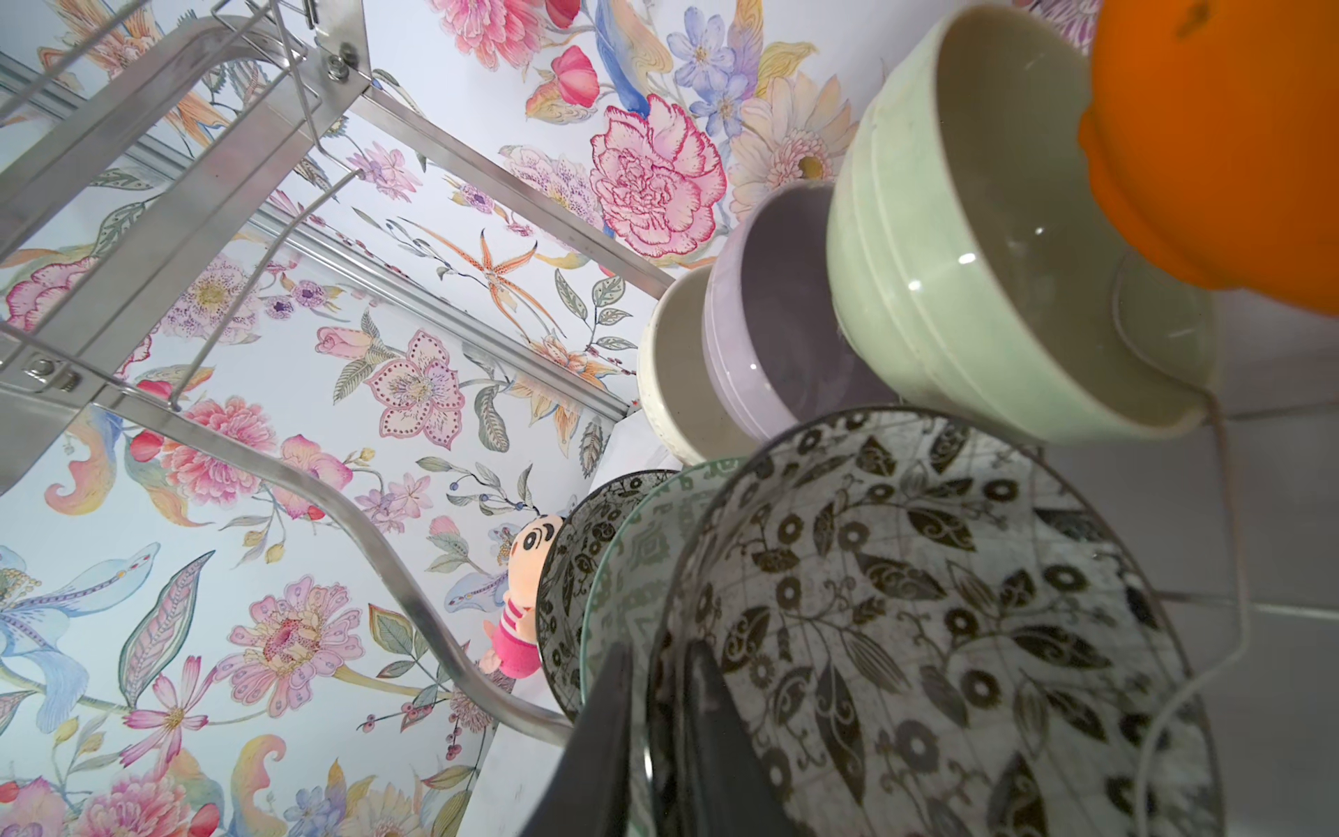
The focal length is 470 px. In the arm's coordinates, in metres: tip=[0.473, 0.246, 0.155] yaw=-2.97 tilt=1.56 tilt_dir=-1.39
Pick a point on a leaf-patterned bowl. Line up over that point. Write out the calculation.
Leaf-patterned bowl: pixel (932, 623)
Where the gripper would land: (945, 793)
Offset right in the image ≈ 0.023 m (measured parallel to the ground, though from here the point appears left of the landing spot)
Offset up in the image ≈ 0.027 m
Image right, in the arm's axes = (cos(yaw), sin(yaw)) = (cos(-2.97), sin(-2.97)) = (-0.985, -0.171)
Image up, in the arm's axes = (-sin(yaw), cos(yaw)) = (0.171, -0.985)
Move = offset right · image right + offset up · image up = 0.023 · (-0.985, -0.171) + 0.027 · (0.171, -0.985) = (-0.018, -0.031) m
Target = tip + move = (0.473, 0.246) + (-0.018, -0.031) = (0.455, 0.215) m
Length of the move = √((-0.018)² + (-0.031)²) = 0.036 m
Lined up already (within 0.02 m)? 0.036 ≥ 0.02, so no
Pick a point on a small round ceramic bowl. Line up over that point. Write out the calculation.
Small round ceramic bowl: pixel (690, 420)
Where the gripper would land: (945, 793)
Offset right in the image ≈ -0.011 m
Offset up in the image ≈ 0.138 m
Image right, in the arm's axes = (cos(yaw), sin(yaw)) = (cos(-2.97), sin(-2.97)) = (-0.985, -0.171)
Image up, in the arm's axes = (-sin(yaw), cos(yaw)) = (0.171, -0.985)
Move = offset right · image right + offset up · image up = -0.011 · (-0.985, -0.171) + 0.138 · (0.171, -0.985) = (0.034, -0.134) m
Target = tip + move = (0.473, 0.246) + (0.034, -0.134) = (0.507, 0.112) m
Length of the move = √(0.034² + (-0.134)²) = 0.138 m
Lined up already (within 0.02 m)? 0.138 ≥ 0.02, so no
